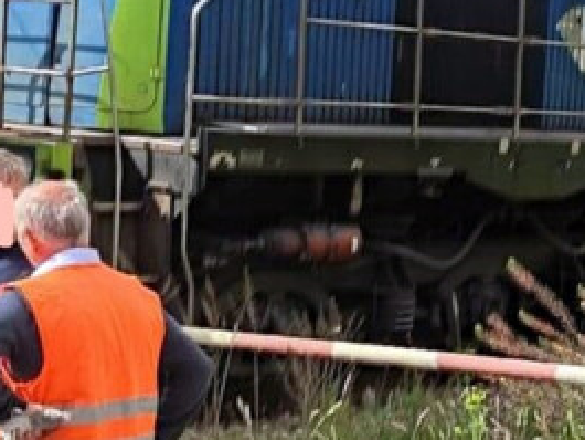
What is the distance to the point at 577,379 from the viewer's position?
5.69 meters

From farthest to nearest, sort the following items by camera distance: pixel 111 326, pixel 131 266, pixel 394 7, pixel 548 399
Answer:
pixel 394 7 > pixel 131 266 > pixel 548 399 > pixel 111 326

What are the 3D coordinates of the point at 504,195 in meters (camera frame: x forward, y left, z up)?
(11.33, -1.33, 0.15)

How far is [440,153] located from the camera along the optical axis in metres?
10.6

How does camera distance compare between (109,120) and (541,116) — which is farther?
(541,116)

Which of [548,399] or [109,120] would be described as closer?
[548,399]

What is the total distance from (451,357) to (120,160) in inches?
143

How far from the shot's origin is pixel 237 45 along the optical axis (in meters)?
10.4

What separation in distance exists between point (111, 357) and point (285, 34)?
6.33 meters

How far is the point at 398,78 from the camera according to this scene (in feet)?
37.7

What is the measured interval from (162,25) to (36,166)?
136 centimetres

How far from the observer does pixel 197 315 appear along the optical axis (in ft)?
31.8

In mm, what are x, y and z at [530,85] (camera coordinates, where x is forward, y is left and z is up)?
(12387, -1638, 925)

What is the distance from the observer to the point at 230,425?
29.1 ft

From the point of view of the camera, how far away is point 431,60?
38.2 ft

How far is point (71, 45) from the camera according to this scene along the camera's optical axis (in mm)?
9089

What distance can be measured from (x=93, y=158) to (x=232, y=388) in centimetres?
161

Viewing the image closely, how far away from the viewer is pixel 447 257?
37.2 feet

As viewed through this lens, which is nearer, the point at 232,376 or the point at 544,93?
the point at 232,376

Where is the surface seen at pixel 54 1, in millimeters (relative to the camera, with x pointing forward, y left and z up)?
(8998, 1190, 1091)

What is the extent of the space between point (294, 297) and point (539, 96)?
116 inches

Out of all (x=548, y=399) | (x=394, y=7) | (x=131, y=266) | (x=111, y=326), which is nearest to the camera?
(x=111, y=326)

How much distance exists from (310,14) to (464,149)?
1231mm
